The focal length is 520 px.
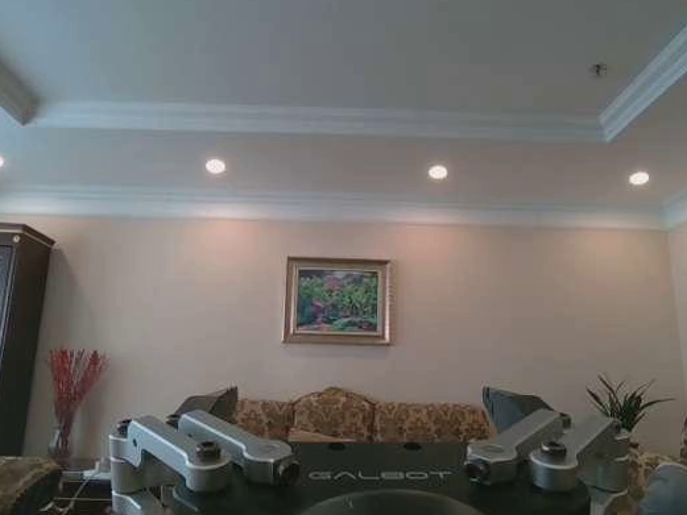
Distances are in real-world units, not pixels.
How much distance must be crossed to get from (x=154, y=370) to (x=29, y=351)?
891 mm

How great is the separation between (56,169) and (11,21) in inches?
58.53

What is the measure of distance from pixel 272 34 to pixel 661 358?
354.8 cm

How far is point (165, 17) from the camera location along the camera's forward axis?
7.851ft

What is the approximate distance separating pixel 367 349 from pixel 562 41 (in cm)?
232.0

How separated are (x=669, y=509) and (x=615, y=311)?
2.16 metres

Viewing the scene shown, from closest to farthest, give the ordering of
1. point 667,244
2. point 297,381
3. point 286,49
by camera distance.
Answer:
point 286,49, point 297,381, point 667,244

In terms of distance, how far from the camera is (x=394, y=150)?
3371 mm

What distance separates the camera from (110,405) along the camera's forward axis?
142.44 inches

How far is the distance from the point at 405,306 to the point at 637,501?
2042 millimetres

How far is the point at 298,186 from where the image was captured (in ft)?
13.03

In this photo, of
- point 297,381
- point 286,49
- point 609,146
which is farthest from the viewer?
point 297,381

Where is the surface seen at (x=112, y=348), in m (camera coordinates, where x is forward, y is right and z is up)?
(3.729, -1.696, -0.669)

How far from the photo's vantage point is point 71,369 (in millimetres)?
3520

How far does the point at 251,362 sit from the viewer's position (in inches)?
147.32

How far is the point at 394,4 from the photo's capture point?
2294 millimetres

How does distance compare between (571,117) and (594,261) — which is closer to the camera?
(571,117)

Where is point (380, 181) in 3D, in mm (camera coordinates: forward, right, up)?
(3831, 269, 560)

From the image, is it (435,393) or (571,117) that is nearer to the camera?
(571,117)

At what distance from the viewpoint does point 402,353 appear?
379.9cm

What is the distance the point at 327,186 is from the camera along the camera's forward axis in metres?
3.96

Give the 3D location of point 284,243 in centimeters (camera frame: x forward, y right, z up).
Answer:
(400.1, -46.1, 11.0)

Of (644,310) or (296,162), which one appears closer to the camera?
(296,162)
